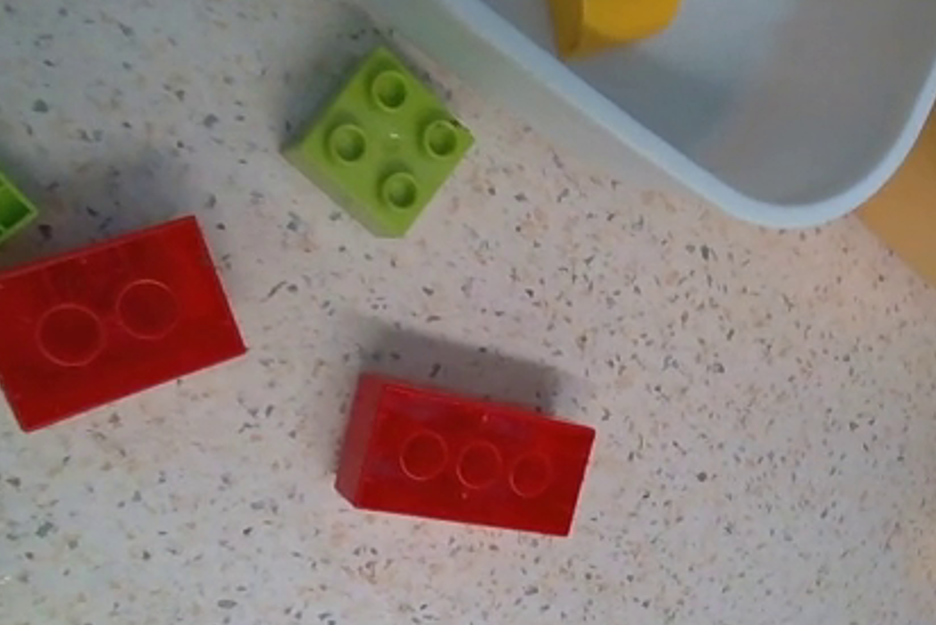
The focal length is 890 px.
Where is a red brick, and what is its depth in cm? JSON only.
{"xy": [466, 455], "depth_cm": 23.0}
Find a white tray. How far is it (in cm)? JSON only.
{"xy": [814, 35], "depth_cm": 26.1}
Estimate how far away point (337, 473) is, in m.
0.23
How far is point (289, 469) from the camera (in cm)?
23.0
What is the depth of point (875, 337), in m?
0.32
